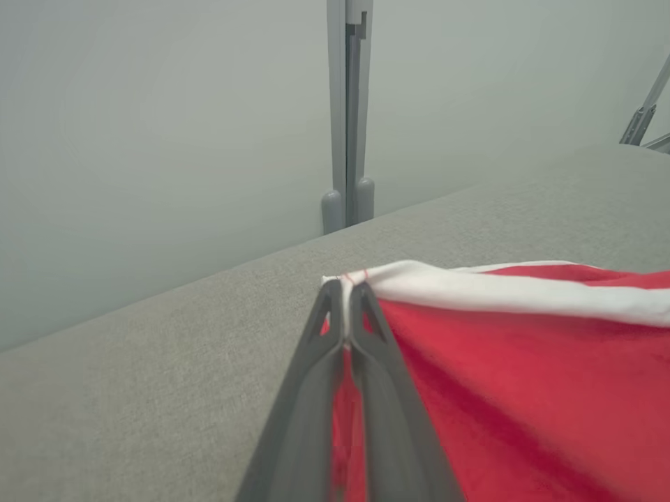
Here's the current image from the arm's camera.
pixel (x=634, y=176) distance from lens: 42.5 centimeters
the wall at (x=79, y=139) distance from lens: 39.5 centimeters
the post at (x=347, y=105) distance from lens: 56.8 centimeters
